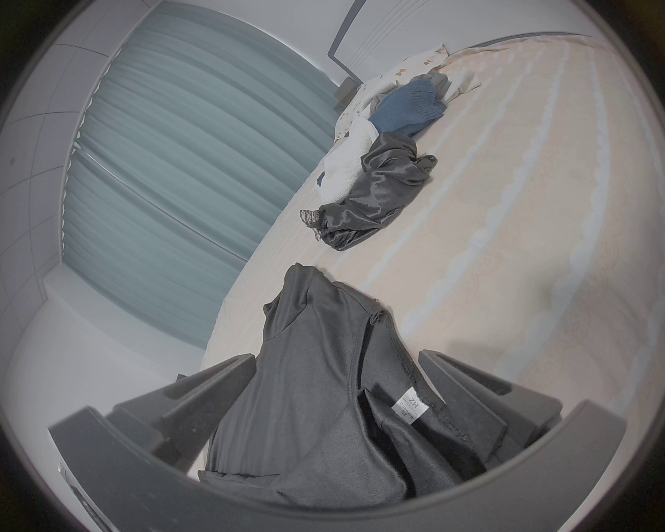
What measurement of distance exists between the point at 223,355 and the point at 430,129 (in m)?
0.885

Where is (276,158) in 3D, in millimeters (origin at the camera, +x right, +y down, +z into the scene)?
(-424, -823, 1216)

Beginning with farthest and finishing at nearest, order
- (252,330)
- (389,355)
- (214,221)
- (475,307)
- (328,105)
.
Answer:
(214,221)
(328,105)
(252,330)
(389,355)
(475,307)

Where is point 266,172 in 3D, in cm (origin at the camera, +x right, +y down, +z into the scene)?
(-50.6, -72.1, 124.7)

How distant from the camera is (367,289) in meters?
0.203

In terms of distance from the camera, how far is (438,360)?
0.074m

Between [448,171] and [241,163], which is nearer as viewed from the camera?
[448,171]

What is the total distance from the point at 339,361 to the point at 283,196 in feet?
4.653

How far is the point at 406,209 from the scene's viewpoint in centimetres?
21.7

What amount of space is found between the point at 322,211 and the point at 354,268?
0.116m

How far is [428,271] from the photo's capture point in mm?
153

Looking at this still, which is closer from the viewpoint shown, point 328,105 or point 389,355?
point 389,355

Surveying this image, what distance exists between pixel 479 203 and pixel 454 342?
0.130 m

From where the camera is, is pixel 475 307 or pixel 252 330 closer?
pixel 475 307

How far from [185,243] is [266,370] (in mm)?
1629

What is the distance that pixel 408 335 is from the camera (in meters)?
0.138

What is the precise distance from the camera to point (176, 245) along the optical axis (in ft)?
4.231

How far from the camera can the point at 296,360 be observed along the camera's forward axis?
22.5cm

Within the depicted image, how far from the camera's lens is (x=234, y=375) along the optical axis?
2.69 inches

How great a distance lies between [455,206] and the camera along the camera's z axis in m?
0.159

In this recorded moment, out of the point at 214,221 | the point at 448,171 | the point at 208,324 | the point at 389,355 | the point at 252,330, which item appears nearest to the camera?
the point at 389,355

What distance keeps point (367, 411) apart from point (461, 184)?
0.781 ft

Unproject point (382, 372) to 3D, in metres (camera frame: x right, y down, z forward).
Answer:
(0.043, 0.090, 0.135)
